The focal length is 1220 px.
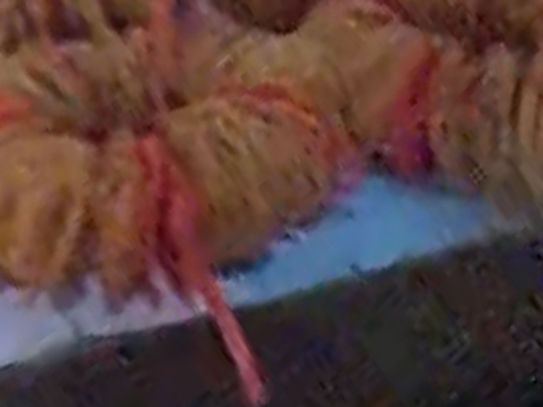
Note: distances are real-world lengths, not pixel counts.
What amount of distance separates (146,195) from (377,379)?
163 mm

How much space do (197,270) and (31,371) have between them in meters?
0.084

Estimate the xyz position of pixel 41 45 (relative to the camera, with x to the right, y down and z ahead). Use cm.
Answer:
(-11.4, -7.9, 61.2)

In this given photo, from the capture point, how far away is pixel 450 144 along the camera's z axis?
56.8cm

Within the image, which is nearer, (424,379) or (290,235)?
(290,235)

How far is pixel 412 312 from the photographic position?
589 mm

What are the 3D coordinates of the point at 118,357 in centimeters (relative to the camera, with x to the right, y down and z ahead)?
(-6.7, 6.7, 53.1)

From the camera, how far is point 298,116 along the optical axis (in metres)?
0.547

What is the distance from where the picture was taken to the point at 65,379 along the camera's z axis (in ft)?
1.727

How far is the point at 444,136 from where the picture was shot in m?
0.568

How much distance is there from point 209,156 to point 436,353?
167 millimetres

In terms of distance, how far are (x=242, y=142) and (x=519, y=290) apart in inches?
6.71

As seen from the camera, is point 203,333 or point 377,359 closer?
point 203,333

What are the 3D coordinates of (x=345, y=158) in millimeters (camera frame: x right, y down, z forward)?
(34, -20, 559)

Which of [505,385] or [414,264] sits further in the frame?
[505,385]

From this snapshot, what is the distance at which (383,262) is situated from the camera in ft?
1.843

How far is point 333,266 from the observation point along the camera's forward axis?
1.823 ft

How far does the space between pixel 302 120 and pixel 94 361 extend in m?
0.141

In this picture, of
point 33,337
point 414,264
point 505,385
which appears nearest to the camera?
point 33,337

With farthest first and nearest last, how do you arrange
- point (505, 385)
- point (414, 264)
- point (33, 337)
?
point (505, 385), point (414, 264), point (33, 337)

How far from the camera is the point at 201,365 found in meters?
0.555

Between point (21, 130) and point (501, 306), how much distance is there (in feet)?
0.826

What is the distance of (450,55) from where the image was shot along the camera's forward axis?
0.576 meters
